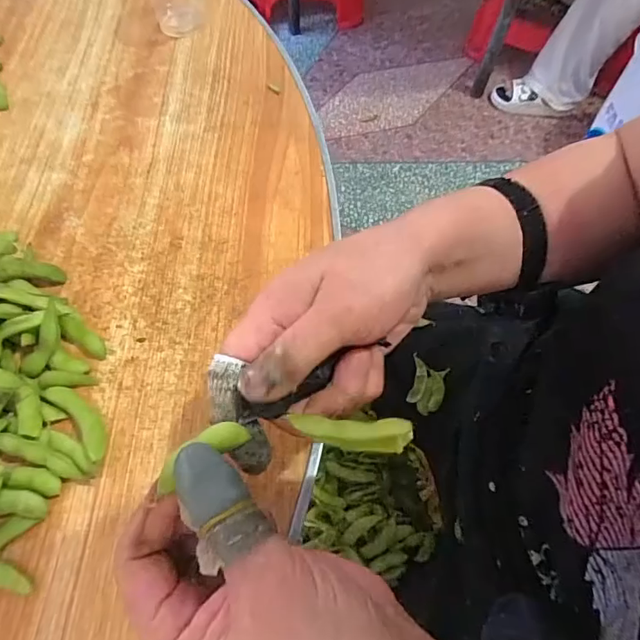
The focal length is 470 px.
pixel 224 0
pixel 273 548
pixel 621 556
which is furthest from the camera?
pixel 224 0

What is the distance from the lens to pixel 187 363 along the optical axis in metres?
0.288

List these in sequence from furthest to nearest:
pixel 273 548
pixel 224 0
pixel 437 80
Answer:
pixel 437 80 > pixel 224 0 > pixel 273 548

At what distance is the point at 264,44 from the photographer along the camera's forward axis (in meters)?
0.426

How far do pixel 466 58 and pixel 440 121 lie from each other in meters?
0.310

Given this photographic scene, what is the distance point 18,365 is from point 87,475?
84 millimetres

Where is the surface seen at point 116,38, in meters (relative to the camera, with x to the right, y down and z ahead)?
(-0.194, -0.267, 0.423)

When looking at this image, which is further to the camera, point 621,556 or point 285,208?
point 285,208

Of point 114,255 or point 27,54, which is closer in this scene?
point 114,255

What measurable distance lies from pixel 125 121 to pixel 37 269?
156mm

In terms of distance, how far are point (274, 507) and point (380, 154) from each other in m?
1.243

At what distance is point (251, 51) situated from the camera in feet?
1.391

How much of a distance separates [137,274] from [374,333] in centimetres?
18.3

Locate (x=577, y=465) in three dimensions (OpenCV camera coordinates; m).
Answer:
(0.131, 0.075, 0.260)

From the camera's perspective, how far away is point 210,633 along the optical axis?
0.544 ft

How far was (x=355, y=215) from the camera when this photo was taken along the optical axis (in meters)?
1.234

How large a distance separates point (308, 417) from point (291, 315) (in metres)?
0.046

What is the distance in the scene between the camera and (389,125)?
138.8 cm

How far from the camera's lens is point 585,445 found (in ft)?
0.830

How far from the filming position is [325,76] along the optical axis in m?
1.450

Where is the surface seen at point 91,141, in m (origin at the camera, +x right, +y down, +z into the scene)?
(-0.187, -0.146, 0.363)

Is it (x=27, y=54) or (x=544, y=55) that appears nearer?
(x=27, y=54)

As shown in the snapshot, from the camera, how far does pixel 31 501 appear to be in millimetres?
234
